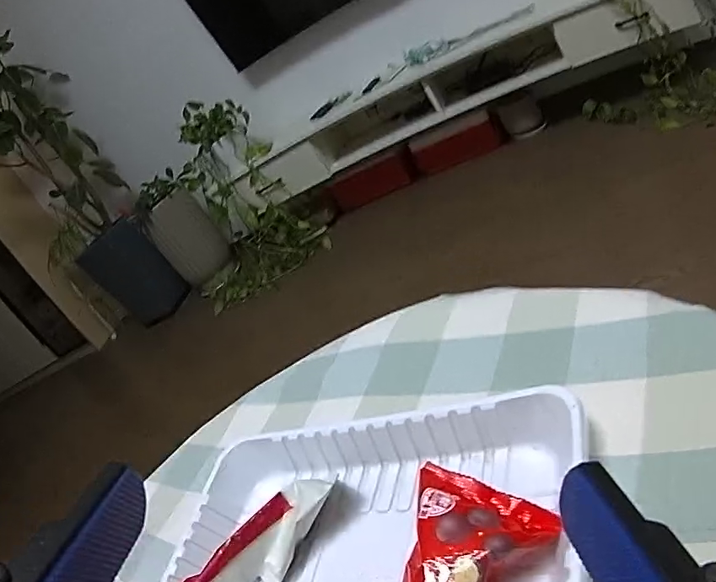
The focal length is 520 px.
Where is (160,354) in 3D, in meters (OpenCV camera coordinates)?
(-0.810, 0.256, 1.995)

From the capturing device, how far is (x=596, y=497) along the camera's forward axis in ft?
0.28

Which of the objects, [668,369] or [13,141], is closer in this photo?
[668,369]

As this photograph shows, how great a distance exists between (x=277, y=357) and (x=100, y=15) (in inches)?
64.26

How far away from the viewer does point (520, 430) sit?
0.26 m

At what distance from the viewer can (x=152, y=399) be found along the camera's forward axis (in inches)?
67.94

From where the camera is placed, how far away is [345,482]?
0.31m

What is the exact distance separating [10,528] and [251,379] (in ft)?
4.47

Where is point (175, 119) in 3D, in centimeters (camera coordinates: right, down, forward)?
(-76.2, -73.1, 199.5)

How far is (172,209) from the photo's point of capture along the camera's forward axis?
6.430 feet

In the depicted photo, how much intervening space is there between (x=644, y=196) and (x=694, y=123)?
37.6 cm

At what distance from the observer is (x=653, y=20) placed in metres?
1.18

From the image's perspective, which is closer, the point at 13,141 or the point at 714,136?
the point at 714,136

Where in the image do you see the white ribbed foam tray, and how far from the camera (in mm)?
(527, 411), 253 mm

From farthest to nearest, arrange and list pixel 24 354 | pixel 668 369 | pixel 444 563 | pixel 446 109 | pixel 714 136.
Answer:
pixel 24 354 → pixel 446 109 → pixel 714 136 → pixel 668 369 → pixel 444 563

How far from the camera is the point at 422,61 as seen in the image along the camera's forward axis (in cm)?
159.3

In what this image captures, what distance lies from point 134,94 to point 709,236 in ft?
6.97

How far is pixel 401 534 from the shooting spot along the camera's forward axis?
10.08 inches
